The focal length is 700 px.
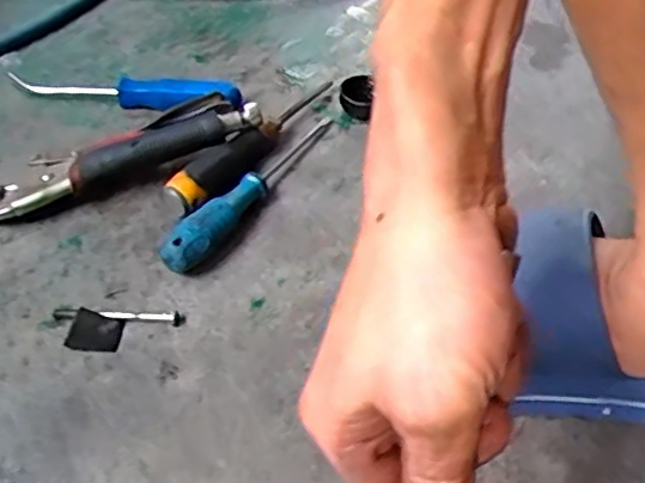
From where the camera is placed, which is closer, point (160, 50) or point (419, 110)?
point (419, 110)

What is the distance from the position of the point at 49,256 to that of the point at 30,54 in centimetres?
25.5

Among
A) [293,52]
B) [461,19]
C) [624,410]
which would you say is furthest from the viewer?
[293,52]

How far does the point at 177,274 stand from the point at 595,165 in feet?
1.095

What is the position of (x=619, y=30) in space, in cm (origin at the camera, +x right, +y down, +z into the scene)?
(9.7, -6.9, 22.7)

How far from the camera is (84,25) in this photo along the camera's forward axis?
0.679 meters

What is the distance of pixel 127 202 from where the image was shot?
0.512 meters

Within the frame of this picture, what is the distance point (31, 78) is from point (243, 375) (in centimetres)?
35.6

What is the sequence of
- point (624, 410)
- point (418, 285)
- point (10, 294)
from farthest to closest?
point (10, 294) > point (624, 410) > point (418, 285)

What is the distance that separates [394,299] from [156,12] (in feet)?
1.934

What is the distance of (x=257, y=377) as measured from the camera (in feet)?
1.364

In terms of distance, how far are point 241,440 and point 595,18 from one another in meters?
0.277

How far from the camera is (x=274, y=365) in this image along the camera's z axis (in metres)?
0.421

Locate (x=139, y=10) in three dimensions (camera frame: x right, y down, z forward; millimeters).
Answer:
(-185, -234, 720)

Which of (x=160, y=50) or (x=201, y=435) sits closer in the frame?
(x=201, y=435)

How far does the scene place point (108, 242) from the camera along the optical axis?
19.04 inches

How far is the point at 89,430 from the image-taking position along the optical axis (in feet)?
1.268

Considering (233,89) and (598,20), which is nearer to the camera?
(598,20)

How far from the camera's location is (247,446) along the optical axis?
0.383 m

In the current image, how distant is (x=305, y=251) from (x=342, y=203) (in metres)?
0.054

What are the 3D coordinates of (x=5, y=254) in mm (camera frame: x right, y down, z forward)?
(-209, 8, 474)

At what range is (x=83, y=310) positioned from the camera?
1.404ft

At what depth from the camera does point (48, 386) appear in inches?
15.94
